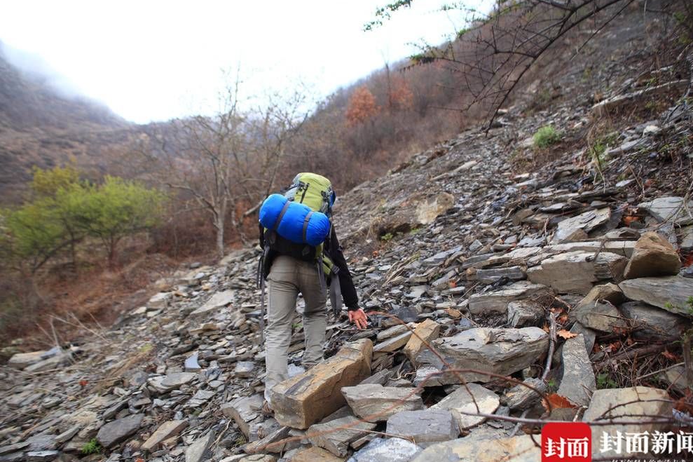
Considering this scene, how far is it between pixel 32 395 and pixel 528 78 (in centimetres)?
1559

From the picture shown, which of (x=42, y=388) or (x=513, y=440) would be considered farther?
(x=42, y=388)

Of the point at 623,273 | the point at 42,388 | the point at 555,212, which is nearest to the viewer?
the point at 623,273

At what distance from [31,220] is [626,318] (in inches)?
578

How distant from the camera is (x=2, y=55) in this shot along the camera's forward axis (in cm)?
4610

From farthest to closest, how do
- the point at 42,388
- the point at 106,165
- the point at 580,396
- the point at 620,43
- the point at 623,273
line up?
1. the point at 106,165
2. the point at 620,43
3. the point at 42,388
4. the point at 623,273
5. the point at 580,396

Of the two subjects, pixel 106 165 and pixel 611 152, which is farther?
pixel 106 165

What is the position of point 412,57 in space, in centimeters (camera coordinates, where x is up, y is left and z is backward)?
(129, -49, -243)

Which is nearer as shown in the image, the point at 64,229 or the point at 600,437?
the point at 600,437

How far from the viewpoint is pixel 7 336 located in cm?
648

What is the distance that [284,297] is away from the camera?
2477 mm

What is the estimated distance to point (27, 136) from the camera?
33.3 meters

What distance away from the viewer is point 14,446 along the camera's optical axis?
3.23 meters

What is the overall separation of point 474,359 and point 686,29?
10.7 feet

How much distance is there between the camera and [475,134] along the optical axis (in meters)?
10.1

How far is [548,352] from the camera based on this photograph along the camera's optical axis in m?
1.94

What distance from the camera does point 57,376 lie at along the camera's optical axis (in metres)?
4.96

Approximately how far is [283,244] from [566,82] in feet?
39.2

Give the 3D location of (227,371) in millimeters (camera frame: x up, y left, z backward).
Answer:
(-1526, 1293, -3509)

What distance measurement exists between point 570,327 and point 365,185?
9.80 metres

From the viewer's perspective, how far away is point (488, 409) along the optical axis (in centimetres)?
165

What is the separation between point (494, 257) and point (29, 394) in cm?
639

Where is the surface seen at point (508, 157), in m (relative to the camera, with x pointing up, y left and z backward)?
(1.51, -3.32, -6.73)
